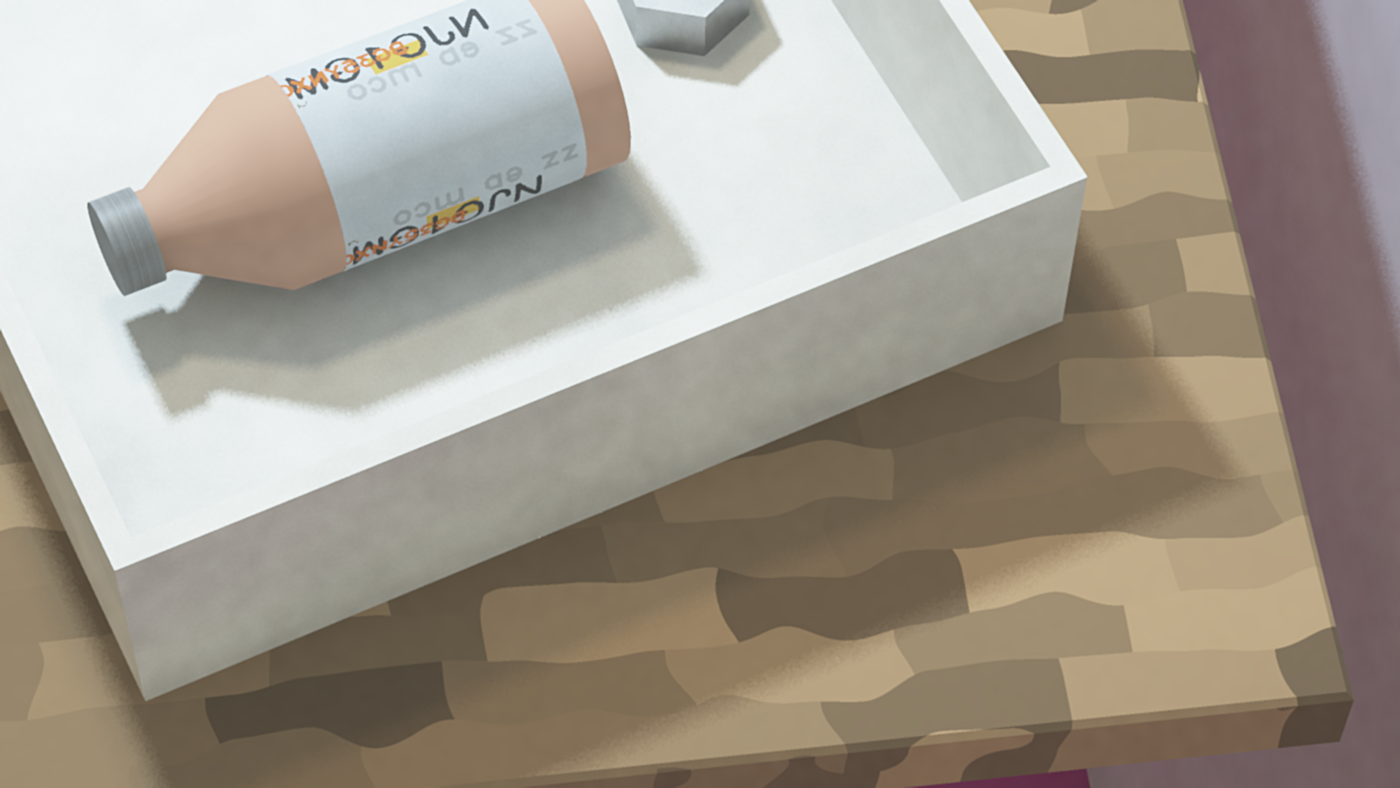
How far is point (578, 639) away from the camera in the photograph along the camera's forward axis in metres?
1.083

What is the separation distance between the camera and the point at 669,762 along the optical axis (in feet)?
3.485

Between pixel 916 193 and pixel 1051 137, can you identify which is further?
pixel 916 193

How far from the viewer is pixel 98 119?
117.7 cm

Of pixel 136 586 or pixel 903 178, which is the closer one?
pixel 136 586

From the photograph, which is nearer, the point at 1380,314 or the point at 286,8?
the point at 286,8

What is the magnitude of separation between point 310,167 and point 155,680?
15.7 cm

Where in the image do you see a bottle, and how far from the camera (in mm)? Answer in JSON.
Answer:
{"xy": [375, 148], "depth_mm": 1102}

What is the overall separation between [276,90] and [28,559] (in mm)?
156

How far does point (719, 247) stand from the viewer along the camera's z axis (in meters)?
1.154

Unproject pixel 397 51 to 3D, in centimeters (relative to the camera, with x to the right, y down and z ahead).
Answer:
(-9.0, -10.2, 111.5)

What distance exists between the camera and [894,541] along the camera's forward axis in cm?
110.2

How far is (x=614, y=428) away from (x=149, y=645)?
14.5 centimetres

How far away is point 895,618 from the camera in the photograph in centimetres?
108.8

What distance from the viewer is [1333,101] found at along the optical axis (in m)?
1.393

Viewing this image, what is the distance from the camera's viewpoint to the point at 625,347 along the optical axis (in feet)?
3.438

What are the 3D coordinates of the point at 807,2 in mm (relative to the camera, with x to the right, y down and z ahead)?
(35, -126, 1206)

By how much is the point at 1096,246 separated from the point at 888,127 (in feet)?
0.251
